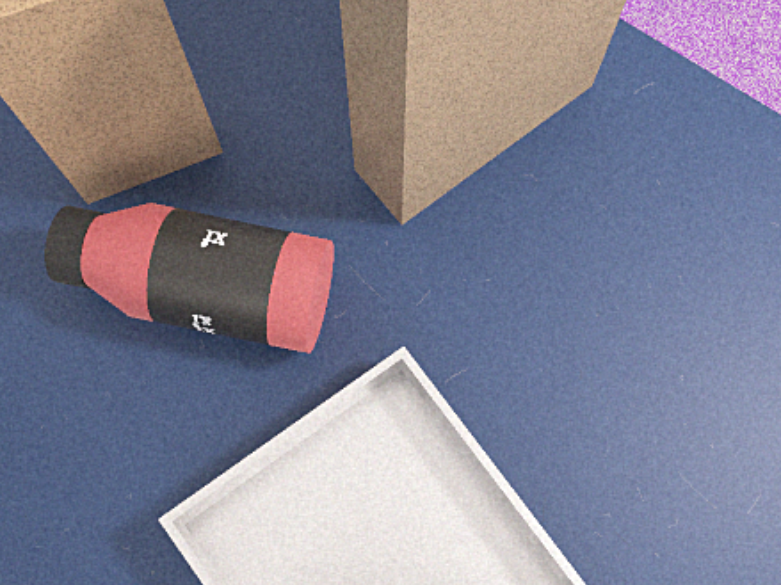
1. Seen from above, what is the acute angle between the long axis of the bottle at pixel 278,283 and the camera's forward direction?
About 78 degrees.
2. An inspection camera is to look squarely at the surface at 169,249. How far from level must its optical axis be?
About 88 degrees.
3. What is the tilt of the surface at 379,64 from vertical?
About 0 degrees.
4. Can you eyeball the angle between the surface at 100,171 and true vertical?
About 0 degrees.
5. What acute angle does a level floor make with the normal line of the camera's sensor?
About 72 degrees.
